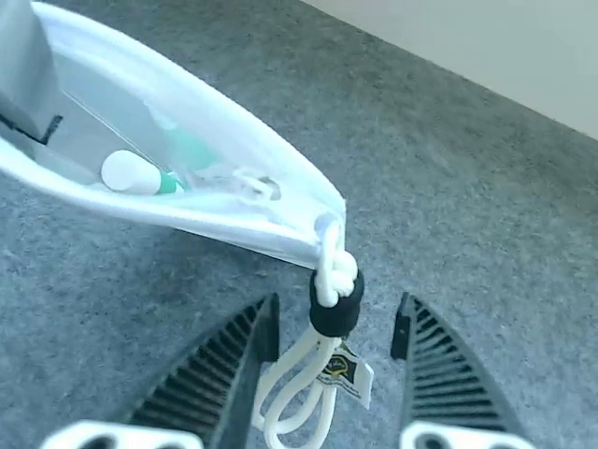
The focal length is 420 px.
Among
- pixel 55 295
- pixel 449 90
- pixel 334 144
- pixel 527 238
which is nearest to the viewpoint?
pixel 55 295

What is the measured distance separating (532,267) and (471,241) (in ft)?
0.152

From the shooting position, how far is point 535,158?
37.5cm

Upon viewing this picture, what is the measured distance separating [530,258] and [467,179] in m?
0.081

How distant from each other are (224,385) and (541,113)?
425 mm

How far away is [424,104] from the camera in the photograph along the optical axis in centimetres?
40.2

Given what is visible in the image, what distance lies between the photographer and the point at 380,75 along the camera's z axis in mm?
420

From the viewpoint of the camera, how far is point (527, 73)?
394 mm

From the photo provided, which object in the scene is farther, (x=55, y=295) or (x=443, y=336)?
(x=55, y=295)

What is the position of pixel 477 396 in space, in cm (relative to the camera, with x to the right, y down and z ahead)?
(3.4, 3.5, 8.6)

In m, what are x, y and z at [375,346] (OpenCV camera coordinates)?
(0.042, 0.078, 0.270)

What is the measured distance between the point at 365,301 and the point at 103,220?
196mm

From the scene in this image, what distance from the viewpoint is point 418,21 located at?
1.382ft

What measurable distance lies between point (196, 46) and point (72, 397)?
33.0cm

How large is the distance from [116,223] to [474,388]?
0.915ft

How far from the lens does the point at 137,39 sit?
0.419m

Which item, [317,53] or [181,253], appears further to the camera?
[317,53]

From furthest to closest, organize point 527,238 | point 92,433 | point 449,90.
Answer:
point 449,90 → point 527,238 → point 92,433

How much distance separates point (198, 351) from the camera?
9.7 cm

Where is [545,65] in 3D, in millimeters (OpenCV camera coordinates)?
(212, -143, 380)

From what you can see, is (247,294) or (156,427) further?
(247,294)

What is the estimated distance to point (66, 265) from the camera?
0.283m

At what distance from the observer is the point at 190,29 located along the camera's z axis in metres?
0.434
